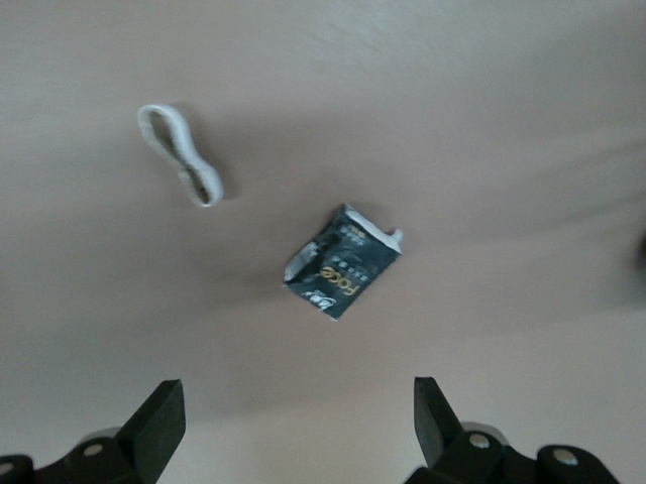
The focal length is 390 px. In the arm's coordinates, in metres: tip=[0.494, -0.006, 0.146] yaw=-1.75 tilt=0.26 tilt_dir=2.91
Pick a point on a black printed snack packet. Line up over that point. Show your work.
Black printed snack packet: at (333, 269)
Spot straight below the gripper: (311, 257)
Offset right in the picture ≈ 0.017 m
Offset up in the picture ≈ -0.008 m
Picture right, in the arm's axes = (cos(yaw), sin(yaw)) = (cos(-1.75), sin(-1.75)) = (-0.178, -0.984)
Picture up, in the arm's axes = (-sin(yaw), cos(yaw)) = (0.984, -0.178)
Move = offset right × picture right + offset up × picture up = 0.017 × (-0.178, -0.984) + (-0.008) × (0.984, -0.178) = (-0.011, -0.015) m
Goal = tip + move = (0.494, -0.006) + (-0.011, -0.015) = (0.483, -0.021) m
Length of the move = √((-0.011)² + (-0.015)²) = 0.019 m
Lined up already (within 0.02 m)? 0.019 < 0.02, so yes
